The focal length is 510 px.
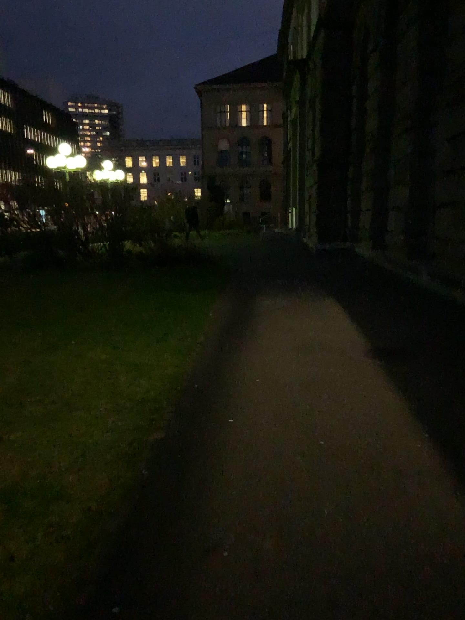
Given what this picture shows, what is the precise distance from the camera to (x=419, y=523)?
238 cm

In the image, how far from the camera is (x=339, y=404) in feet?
12.3

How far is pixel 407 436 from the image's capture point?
321 cm

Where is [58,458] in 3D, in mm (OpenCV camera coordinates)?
(-1027, 916, 3043)

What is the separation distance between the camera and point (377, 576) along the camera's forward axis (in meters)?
2.06

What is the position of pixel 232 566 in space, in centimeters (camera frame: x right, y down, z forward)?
(0, 110, 214)

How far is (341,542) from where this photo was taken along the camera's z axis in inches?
89.2

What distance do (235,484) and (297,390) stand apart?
4.69 ft

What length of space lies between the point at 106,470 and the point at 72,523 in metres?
0.50

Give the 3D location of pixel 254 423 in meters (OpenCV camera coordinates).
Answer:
(0.16, 0.82, 3.49)

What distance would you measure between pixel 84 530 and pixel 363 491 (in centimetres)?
139

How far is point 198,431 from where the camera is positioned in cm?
341

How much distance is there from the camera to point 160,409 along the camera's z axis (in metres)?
3.77

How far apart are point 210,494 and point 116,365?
7.32 ft

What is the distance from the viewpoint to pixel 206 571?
2121 mm

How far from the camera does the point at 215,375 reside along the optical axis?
444 centimetres
